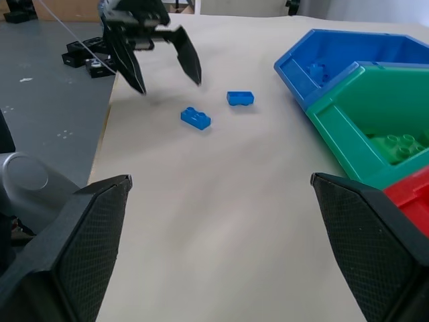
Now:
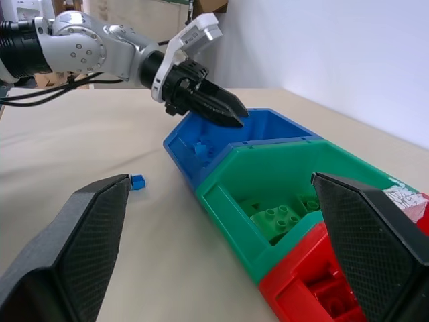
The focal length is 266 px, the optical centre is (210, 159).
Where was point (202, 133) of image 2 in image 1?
[318, 56]
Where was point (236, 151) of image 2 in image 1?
[363, 69]
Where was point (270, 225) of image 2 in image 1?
[390, 152]
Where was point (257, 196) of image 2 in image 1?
[374, 126]
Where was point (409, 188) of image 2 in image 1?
out of view
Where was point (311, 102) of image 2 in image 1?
out of view
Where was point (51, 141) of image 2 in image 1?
[169, 57]
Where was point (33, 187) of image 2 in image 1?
[157, 92]
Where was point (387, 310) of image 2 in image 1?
on the gripper
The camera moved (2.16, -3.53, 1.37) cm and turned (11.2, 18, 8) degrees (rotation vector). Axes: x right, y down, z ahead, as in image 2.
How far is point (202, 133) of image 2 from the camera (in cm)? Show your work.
Match in image 1: (318, 56)
Lens distortion: small
With the camera's turn undone = (318, 56) rotated by (-11.2, -18, -8) degrees = (216, 110)
Parallax in y = 110 - 133 = -23 px
Pixels from centre = 110 - 159 = -49 px
Depth = (focal length · move down - pixels from centre · move ahead) / parallax = (266 · (-3.53) - (-49) · 1.37) / (-23) = (-938.98 - (-67.13)) / (-23) = -871.85 / (-23) = 37.9 cm
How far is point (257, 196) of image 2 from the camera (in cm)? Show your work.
Match in image 1: (374, 126)
Lens distortion: small
With the camera's turn undone = (374, 126) rotated by (-11.2, -18, -8) degrees = (272, 165)
Parallax in y = 165 - 196 = -31 px
Pixels from centre = 165 - 159 = 6 px
Depth = (focal length · move down - pixels from centre · move ahead) / parallax = (266 · (-3.53) - 6 · 1.37) / (-31) = (-938.98 - 8.22) / (-31) = -947.2 / (-31) = 30.6 cm
